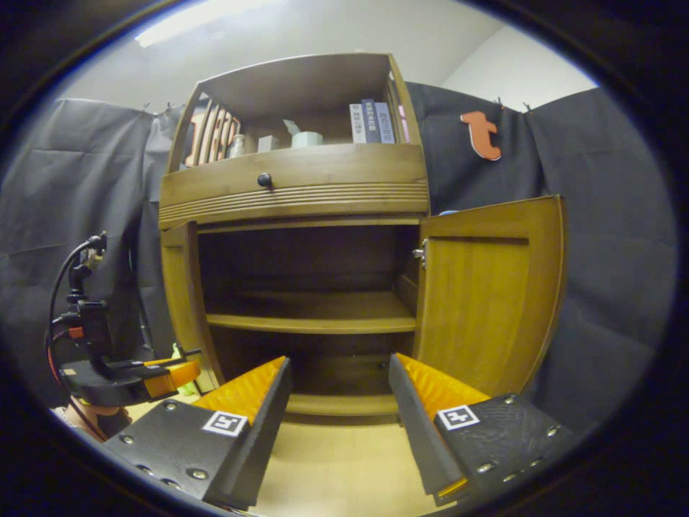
| the brown wooden shoe cabinet at pixel (294, 183) observed depth | 33.5 centimeters |
| depth diff the top shelf at pixel (320, 108) - the surface at (302, 198) | 32.5 centimeters |
| the round knob at pixel (264, 180) to the brown wooden shoe cabinet at pixel (294, 183) dist | 4.7 centimeters |
| viewer distance to the surface at (352, 337) | 69.0 centimeters |
| foreground pick, the round knob at pixel (264, 180) vs the surface at (293, 146) | The round knob at pixel (264, 180) |
| Euclidean the surface at (404, 390)–the top shelf at pixel (320, 108) | 89.3 centimeters |
| farther from lens, the surface at (404, 390) or the surface at (359, 105) | The surface at (359, 105) |
| the surface at (308, 134) depth value | 45.9 centimeters |
